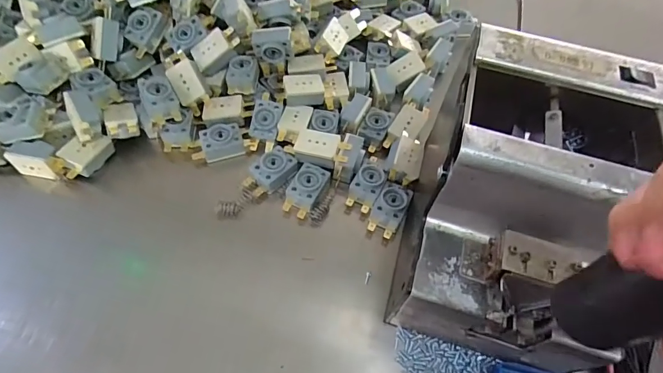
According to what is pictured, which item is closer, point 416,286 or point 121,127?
point 416,286

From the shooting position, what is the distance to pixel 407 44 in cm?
42.9

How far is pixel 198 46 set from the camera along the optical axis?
383 mm

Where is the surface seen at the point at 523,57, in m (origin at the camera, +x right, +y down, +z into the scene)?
(0.122, -0.082, 0.248)

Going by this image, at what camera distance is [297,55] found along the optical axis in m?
0.401

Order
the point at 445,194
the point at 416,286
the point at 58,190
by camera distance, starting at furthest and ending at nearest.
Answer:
the point at 58,190
the point at 445,194
the point at 416,286

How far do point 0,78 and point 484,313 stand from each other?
45.4 centimetres

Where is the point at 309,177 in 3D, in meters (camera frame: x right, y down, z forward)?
(-0.019, -0.008, 0.340)

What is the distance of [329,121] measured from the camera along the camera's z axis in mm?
379

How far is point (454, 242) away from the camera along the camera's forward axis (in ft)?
0.818

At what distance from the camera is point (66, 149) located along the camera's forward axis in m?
0.335

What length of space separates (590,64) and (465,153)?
118 mm

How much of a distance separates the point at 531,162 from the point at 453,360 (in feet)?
0.526

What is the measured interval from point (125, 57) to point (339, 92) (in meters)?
0.212

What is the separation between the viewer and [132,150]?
37.7cm

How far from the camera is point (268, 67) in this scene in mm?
402

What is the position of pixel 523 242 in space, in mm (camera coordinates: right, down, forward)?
(108, 32, 221)

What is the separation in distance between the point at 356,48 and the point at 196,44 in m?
0.171

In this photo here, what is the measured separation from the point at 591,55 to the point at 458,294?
176 millimetres

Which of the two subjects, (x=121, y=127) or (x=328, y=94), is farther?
(x=328, y=94)

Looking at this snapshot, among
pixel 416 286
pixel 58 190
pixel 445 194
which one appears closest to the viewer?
pixel 416 286

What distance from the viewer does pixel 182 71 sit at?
36.7 centimetres

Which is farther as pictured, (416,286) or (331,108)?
(331,108)
